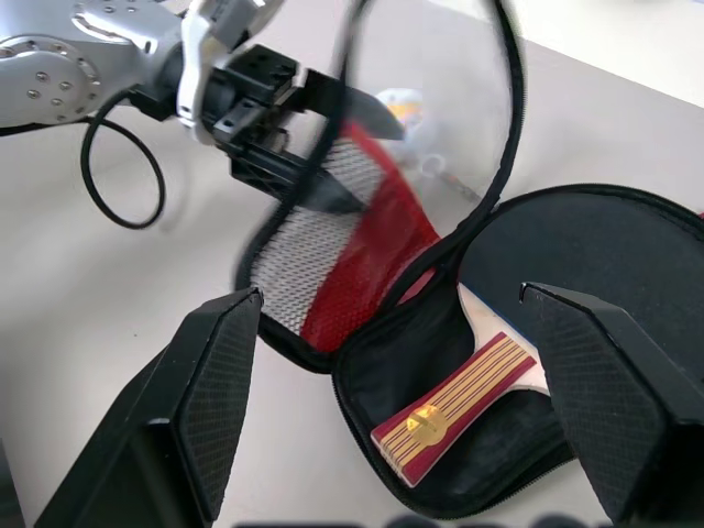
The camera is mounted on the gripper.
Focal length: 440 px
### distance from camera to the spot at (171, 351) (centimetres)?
Roughly 7.2cm.

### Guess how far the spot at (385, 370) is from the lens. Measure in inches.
It's roughly 10.1in from the lens.

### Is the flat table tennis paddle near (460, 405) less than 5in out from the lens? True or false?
false

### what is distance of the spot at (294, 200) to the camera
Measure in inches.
Approximately 9.0in.

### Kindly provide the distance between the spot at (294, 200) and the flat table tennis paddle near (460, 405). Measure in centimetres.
My estimate is 14.2cm.

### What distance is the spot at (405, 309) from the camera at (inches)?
That's 11.0in.

